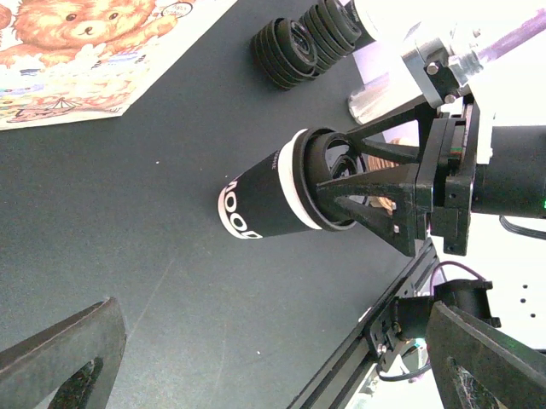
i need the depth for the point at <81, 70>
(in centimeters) 17.2 cm.
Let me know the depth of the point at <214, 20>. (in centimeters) 19.3 cm.
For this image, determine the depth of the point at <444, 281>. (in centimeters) 73.5 cm.
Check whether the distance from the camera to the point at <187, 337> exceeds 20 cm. Yes.
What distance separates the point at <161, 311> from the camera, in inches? 10.4 in.
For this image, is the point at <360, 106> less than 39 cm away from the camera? No.
